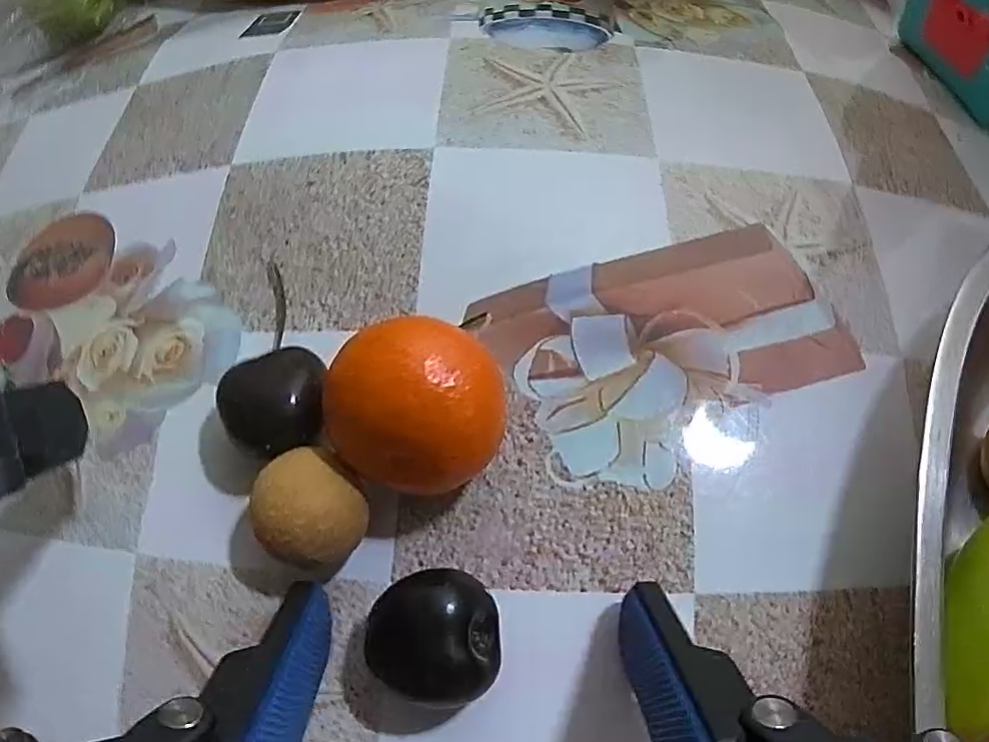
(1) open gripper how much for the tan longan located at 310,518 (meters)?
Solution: Around 0.025 meters across.
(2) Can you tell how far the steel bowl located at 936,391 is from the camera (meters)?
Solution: 0.103 meters or so.
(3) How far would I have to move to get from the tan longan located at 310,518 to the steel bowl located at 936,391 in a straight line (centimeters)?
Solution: Around 13.3 centimeters.
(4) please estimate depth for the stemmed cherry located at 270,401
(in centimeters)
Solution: The camera is 12.7 centimeters from the stemmed cherry located at 270,401.
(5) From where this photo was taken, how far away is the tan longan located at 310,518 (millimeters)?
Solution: Estimated at 116 millimeters.
